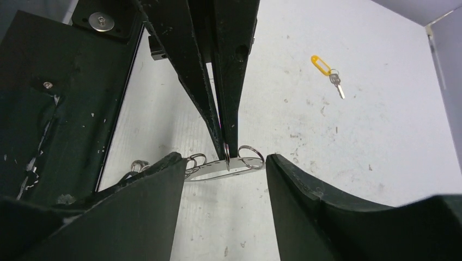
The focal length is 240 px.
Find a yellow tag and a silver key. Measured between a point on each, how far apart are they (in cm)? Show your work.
Yellow tag: pixel (321, 65), depth: about 45.5 cm
Silver key: pixel (334, 78), depth: about 45.6 cm
Gap in the image plane: about 3.5 cm
Depth gap = 45.6 - 45.5 = 0.1 cm
Distance = sqrt(gap in the image plane^2 + depth gap^2) = sqrt(3.5^2 + 0.1^2) = 3.5 cm
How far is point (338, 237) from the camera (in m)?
0.07
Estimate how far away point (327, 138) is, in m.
0.40
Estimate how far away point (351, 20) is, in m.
0.54
